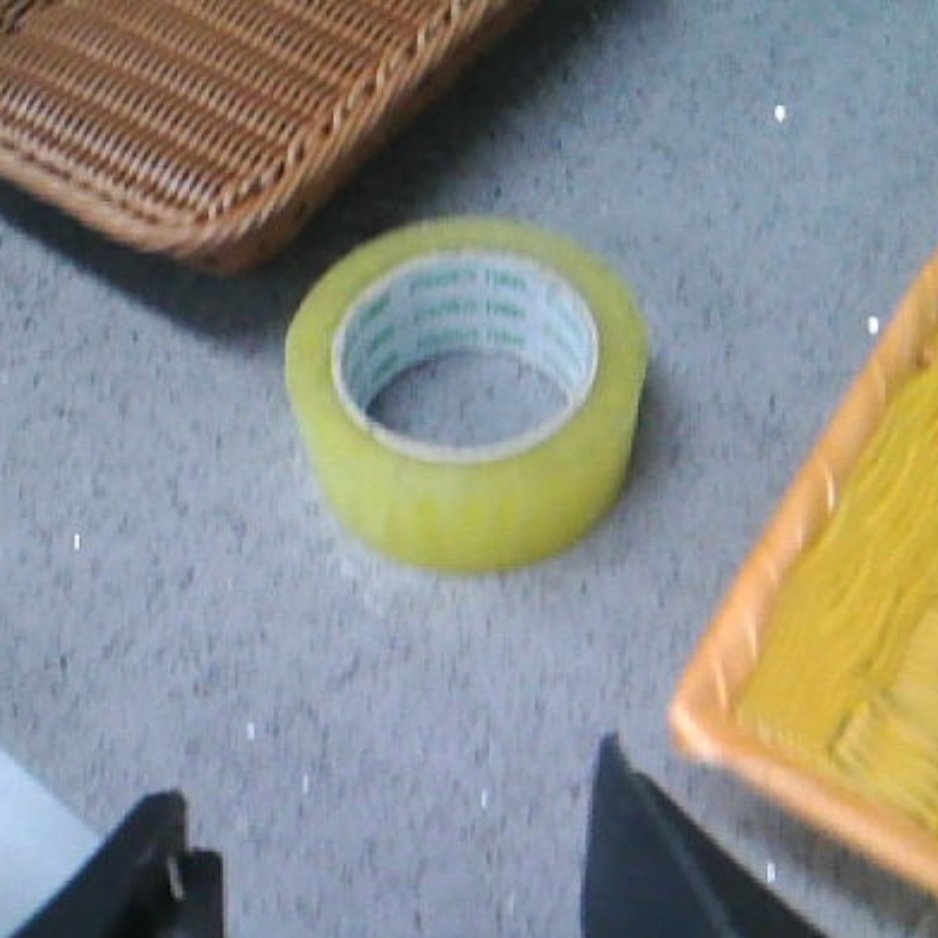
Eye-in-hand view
If you swept your gaze across the photo from one side edge to the other, which edge, left or right, should you start from to reach the brown wicker basket located at 190,125 as late as possible?
Right
Which side edge, right or left, could the brown wicker basket located at 190,125 reach only after the longer sideways trip?
Right
